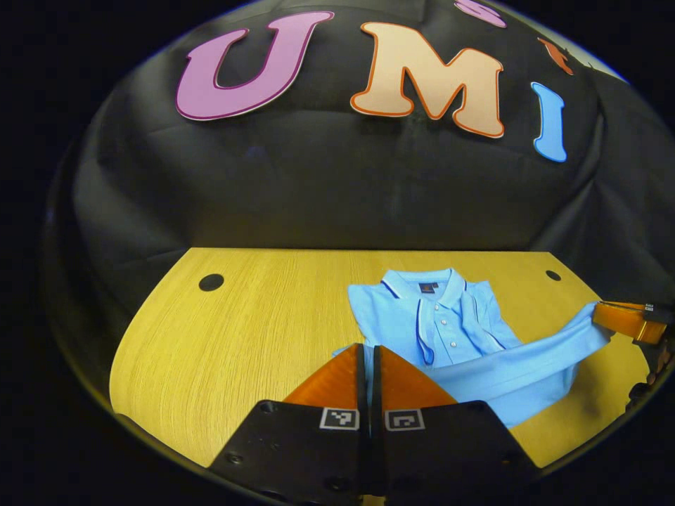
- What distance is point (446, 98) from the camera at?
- 0.278 m
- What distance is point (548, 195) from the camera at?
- 0.385 m
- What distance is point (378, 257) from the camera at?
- 0.462 m
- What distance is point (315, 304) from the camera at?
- 0.334 m
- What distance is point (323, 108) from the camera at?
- 0.299 m
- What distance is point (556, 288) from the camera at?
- 0.335 m
